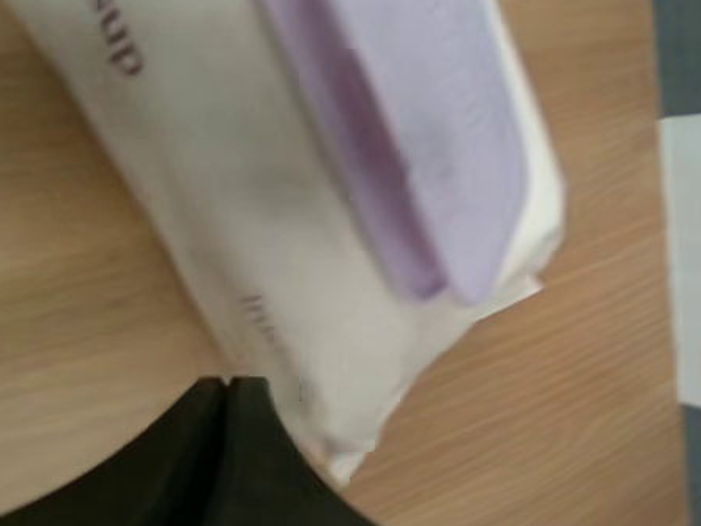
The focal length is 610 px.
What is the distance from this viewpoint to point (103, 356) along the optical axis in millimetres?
196

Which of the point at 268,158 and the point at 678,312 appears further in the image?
the point at 678,312

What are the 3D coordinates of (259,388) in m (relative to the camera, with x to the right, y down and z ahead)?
(-0.017, 0.023, 0.111)

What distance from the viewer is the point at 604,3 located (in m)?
0.29

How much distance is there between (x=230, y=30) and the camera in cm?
12.3

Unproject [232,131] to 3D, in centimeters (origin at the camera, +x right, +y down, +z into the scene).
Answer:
(-2.6, -2.9, 13.1)

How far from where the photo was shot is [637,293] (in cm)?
32.6

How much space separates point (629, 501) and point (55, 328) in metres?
0.30

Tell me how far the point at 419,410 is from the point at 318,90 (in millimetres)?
170

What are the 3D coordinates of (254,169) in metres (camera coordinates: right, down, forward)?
(-0.022, -0.021, 0.135)

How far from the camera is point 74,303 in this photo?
0.622 ft

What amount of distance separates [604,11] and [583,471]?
22.6 centimetres

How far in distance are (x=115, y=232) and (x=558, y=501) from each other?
0.25m

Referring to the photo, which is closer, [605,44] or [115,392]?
[115,392]

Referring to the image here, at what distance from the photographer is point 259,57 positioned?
126mm

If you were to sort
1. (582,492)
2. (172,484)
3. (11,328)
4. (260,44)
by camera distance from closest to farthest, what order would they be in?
1. (172,484)
2. (260,44)
3. (11,328)
4. (582,492)

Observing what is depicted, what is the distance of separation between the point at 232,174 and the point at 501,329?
181mm

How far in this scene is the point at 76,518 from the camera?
0.06 metres

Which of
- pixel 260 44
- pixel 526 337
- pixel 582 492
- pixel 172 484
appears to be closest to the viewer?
pixel 172 484

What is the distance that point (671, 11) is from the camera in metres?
0.30

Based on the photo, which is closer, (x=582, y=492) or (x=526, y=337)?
(x=526, y=337)

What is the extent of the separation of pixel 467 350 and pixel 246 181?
16.5cm

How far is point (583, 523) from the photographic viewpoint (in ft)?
1.06
